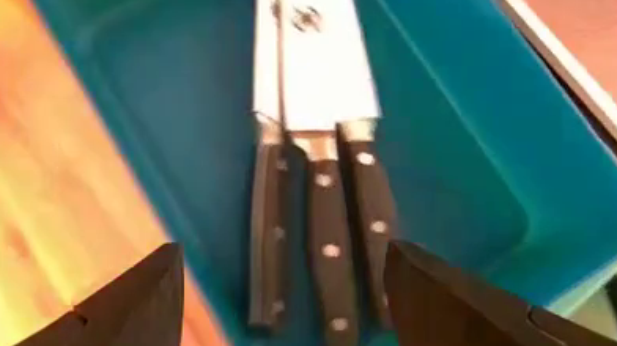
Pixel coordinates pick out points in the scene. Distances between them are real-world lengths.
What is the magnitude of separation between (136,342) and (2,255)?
0.230 metres

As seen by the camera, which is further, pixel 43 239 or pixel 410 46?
pixel 410 46

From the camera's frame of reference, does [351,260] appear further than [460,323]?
Yes

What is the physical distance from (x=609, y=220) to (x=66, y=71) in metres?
0.289

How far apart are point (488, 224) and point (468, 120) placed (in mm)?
60

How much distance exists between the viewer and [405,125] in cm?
29.9

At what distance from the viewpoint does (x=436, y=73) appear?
306 mm

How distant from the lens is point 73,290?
255 millimetres

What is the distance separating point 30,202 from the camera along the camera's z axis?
26.0 cm

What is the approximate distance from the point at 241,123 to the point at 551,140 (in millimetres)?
160

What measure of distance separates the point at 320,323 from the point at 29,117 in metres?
0.194

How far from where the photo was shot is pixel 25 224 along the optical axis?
0.844 ft

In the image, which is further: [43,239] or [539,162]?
[539,162]

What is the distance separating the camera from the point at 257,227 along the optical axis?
25.2 cm

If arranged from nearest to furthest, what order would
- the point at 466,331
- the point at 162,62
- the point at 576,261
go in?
the point at 466,331 → the point at 576,261 → the point at 162,62

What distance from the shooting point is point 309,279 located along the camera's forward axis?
0.267 meters

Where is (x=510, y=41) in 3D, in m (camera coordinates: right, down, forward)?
(0.097, -0.064, 0.259)

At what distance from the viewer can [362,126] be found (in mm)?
279

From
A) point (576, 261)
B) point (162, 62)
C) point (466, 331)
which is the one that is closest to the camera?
point (466, 331)

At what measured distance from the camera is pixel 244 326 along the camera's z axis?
255mm

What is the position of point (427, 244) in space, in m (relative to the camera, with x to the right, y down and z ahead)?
(0.063, 0.039, 0.287)

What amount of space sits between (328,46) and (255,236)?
114mm

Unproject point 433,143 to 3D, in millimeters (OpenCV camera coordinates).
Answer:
(70, -17, 300)
